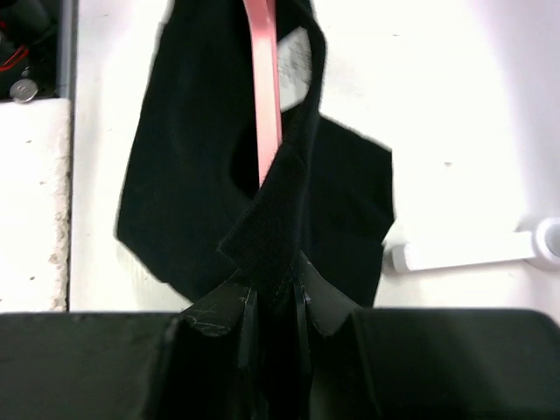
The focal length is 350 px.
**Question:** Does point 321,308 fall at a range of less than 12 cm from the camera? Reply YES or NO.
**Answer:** YES

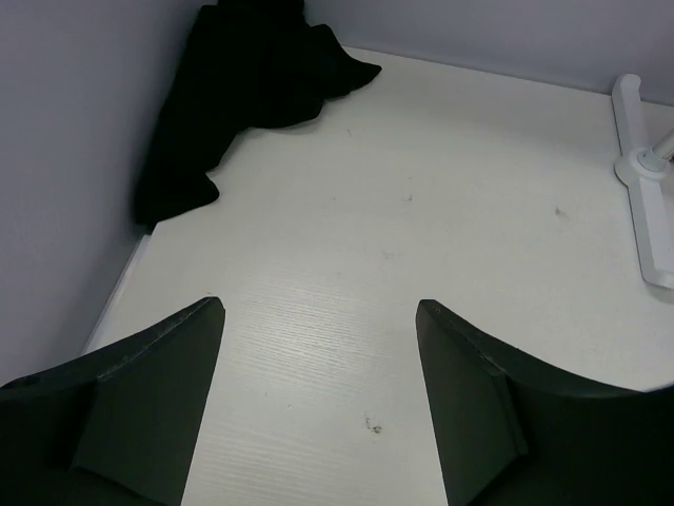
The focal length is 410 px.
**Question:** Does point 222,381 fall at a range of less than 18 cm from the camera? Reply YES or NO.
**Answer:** NO

